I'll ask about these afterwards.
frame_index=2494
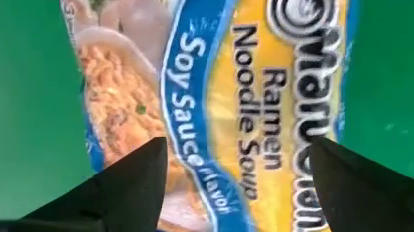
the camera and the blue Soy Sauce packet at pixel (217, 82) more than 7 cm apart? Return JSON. {"value": true}
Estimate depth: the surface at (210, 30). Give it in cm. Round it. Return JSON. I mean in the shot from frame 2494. {"value_cm": 11}
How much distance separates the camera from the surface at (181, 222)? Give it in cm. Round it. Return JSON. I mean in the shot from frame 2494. {"value_cm": 16}
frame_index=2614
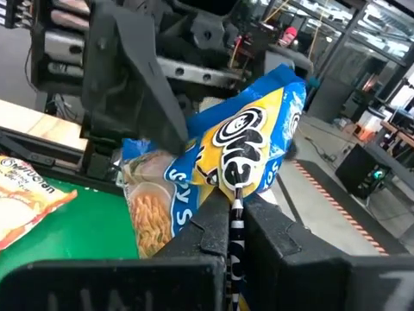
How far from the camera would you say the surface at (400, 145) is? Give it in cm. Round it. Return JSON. {"value_cm": 316}
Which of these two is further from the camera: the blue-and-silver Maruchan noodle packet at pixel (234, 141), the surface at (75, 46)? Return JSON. {"value": "surface at (75, 46)"}
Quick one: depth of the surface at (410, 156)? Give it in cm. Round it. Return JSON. {"value_cm": 301}
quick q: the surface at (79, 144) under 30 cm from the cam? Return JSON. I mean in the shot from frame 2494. {"value": true}
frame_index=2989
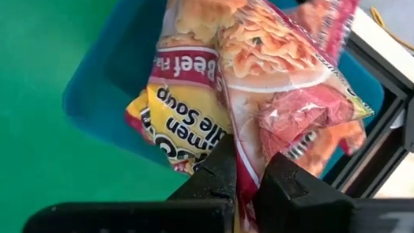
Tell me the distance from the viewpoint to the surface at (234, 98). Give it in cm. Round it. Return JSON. {"value_cm": 9}
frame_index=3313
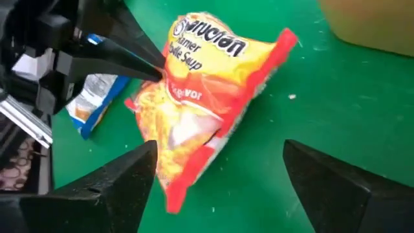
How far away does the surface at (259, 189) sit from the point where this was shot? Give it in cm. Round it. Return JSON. {"value_cm": 13}
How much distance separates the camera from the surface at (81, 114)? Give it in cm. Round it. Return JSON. {"value_cm": 27}
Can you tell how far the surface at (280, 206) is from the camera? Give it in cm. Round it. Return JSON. {"value_cm": 12}
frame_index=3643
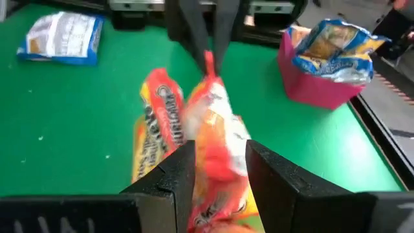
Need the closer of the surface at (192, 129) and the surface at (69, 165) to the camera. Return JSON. {"value": "surface at (192, 129)"}
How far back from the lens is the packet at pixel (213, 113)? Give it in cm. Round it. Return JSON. {"value_cm": 12}
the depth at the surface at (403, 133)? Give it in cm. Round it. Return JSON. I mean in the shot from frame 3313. {"value_cm": 10}
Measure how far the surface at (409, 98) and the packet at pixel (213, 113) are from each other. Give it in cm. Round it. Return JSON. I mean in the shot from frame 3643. {"value_cm": 295}
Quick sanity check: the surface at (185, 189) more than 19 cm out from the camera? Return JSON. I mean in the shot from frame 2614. {"value": false}
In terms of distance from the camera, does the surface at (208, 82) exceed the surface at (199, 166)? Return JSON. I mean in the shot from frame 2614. {"value": true}
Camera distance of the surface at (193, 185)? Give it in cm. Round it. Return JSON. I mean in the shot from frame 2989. {"value_cm": 7}
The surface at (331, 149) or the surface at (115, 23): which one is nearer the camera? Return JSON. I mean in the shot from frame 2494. {"value": "surface at (331, 149)"}
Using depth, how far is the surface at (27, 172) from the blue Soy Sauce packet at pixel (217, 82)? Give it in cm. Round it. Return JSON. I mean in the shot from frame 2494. {"value_cm": 15}
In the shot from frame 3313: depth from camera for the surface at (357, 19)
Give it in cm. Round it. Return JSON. {"value_cm": 10}
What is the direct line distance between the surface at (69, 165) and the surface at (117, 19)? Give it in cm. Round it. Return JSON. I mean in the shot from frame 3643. {"value_cm": 18}
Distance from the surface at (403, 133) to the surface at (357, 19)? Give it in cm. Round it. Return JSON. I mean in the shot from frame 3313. {"value_cm": 6}
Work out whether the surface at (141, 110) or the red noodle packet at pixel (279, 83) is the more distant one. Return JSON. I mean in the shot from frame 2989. {"value": "surface at (141, 110)"}
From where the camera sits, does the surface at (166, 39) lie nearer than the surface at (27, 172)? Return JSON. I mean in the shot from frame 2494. {"value": true}
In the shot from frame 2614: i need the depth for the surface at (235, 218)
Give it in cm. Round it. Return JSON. {"value_cm": 9}
